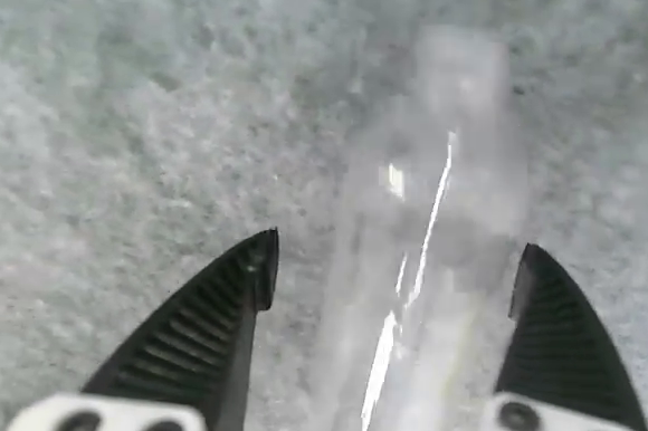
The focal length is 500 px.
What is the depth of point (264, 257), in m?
0.116
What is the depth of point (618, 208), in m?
0.137
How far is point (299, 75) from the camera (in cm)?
12.7
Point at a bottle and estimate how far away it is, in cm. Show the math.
Position in the image: (434, 190)
Opposite edges: (337, 224), (509, 252)
Apparent size = sqrt((509 - 337)^2 + (252 - 224)^2) = 174 px
Physical size: about 5.1 cm
Distance from the camera = focal length * physical size / apparent size = 500 * 5.1 / 174 = 14.7 cm
